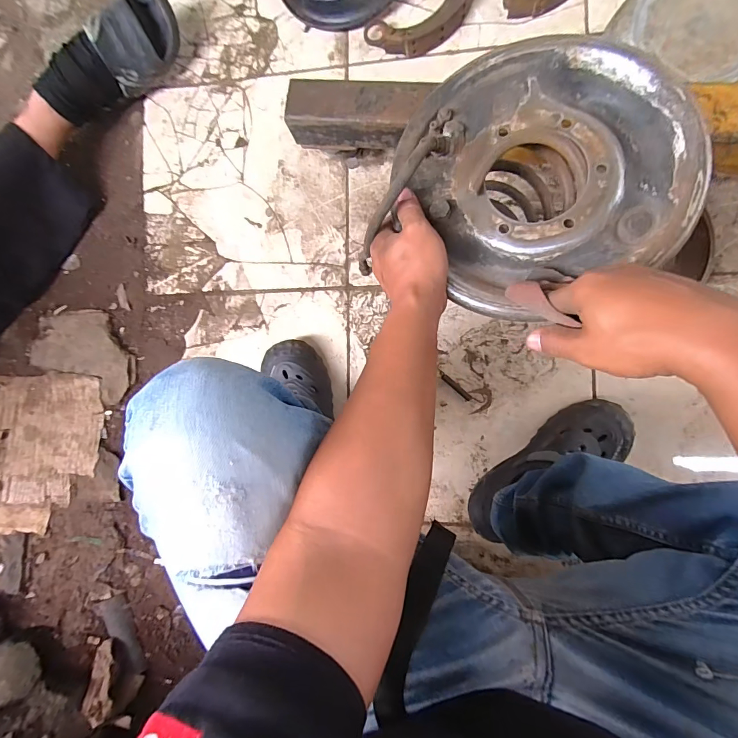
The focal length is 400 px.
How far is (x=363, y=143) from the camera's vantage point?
58.5 cm

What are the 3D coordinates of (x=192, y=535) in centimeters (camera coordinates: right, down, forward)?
(-10.5, 9.9, 23.6)

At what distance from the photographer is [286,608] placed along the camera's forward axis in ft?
0.65

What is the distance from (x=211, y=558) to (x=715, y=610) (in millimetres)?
366

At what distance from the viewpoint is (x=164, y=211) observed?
0.75 meters

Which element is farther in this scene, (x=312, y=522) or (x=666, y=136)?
(x=666, y=136)

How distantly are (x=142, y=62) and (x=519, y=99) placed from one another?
2.216 feet

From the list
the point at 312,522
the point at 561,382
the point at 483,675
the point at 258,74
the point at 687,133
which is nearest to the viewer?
the point at 312,522

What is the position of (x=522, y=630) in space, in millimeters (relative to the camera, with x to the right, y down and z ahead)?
(125, 214, 323)

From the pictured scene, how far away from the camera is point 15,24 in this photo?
0.79 meters

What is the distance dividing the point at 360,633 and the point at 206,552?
0.334 ft

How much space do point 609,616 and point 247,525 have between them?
0.30 m

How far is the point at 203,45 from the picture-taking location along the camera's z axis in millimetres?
741

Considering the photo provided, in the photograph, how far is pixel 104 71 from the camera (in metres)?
0.67

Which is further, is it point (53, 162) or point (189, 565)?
point (53, 162)

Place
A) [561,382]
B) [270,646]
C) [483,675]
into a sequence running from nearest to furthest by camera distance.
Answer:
[270,646]
[483,675]
[561,382]

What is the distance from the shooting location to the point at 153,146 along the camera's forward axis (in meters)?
0.75

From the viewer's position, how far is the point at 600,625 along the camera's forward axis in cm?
31.9

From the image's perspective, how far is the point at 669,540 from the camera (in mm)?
380

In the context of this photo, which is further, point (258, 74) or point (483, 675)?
point (258, 74)

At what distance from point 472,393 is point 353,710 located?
0.52 m

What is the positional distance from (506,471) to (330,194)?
55.0 cm

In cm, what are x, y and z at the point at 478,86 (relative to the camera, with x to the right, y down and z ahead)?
(10.8, -28.0, 39.2)
